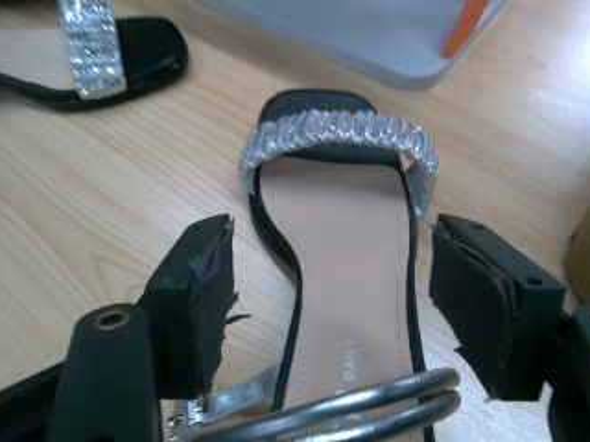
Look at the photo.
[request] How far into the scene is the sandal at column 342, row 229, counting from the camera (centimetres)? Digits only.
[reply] 19.7
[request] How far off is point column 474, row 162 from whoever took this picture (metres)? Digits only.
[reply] 0.235
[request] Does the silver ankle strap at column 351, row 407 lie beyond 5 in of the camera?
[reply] nope
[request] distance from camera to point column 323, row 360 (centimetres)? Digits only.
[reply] 14.4
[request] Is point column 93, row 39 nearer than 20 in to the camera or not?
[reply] yep
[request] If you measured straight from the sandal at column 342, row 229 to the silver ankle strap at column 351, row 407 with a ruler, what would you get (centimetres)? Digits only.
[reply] 10.5
